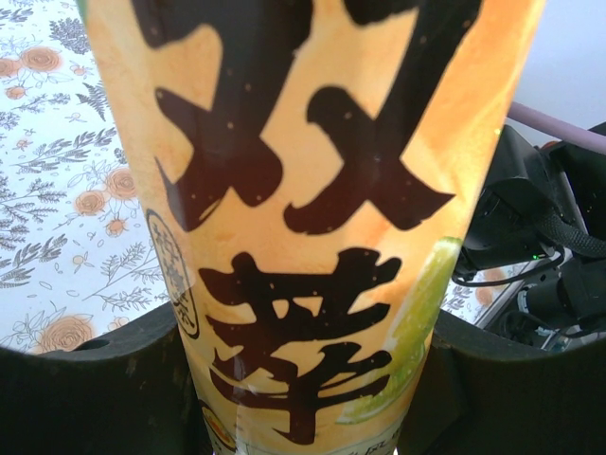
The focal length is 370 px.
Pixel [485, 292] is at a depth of 518 millimetres.
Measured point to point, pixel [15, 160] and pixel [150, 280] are 190 millimetres apart.
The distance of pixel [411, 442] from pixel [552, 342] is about 542 millimetres.
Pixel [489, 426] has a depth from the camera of 61 millimetres.
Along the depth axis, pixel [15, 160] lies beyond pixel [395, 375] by 306 millimetres.
